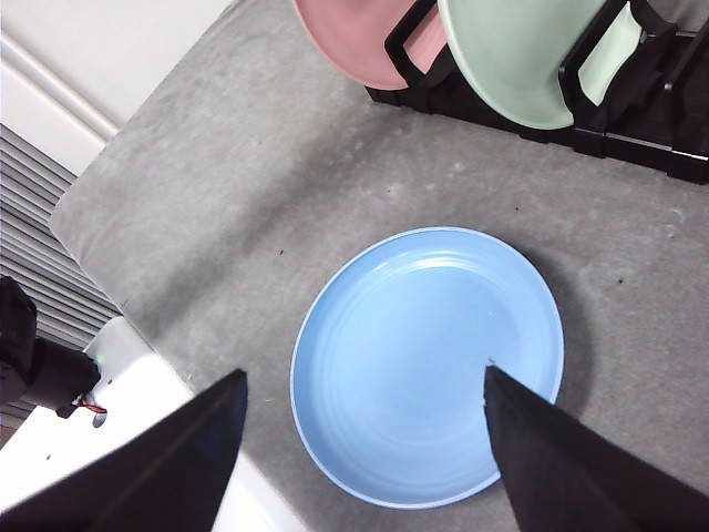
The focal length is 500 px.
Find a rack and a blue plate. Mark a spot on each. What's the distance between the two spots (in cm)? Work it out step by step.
Rack: at (648, 122), depth ≈ 35.6 cm
Blue plate: at (400, 337), depth ≈ 37.6 cm
Gap in the image plane ≈ 23.4 cm
Depth gap = 37.6 − 35.6 = 2.0 cm
Total distance = √(gap in the image plane² + depth gap²) = √(23.4² + 2.0²) = 23.5 cm
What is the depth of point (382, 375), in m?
0.369
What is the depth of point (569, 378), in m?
0.315
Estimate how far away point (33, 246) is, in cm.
145.7
